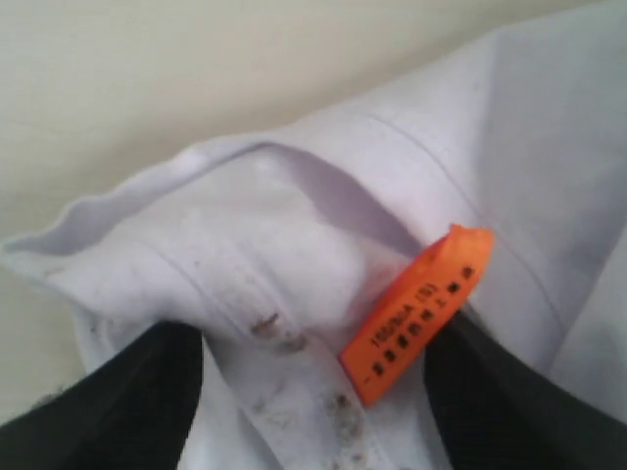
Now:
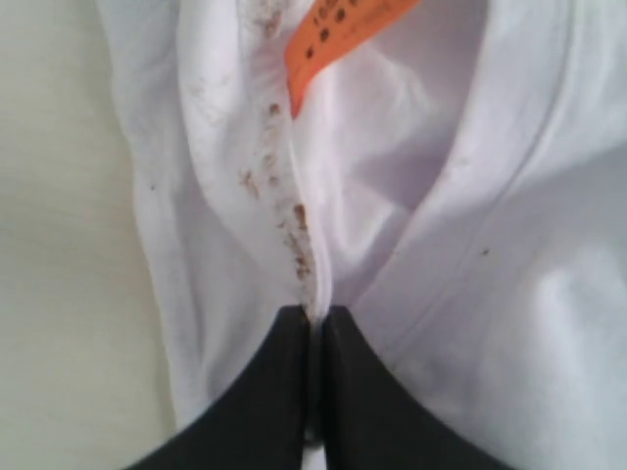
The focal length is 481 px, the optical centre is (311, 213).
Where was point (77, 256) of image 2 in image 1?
out of view
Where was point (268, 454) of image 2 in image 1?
on the gripper
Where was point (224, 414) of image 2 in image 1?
on the gripper
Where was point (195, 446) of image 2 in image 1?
on the gripper
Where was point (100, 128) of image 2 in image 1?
out of view
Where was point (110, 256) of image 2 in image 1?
out of view
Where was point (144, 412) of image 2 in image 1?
out of view
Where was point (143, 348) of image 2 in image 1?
out of view
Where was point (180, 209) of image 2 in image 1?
out of view
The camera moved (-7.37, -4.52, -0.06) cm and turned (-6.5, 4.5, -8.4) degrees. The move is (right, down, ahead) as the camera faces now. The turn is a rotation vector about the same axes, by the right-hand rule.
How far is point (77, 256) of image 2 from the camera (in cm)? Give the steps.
Same point in image 1: out of view, so can't triangulate
Depth: about 14.0 cm
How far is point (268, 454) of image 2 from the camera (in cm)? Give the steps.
Same point in image 1: it moves with the camera, so can't triangulate
Depth: about 6.1 cm
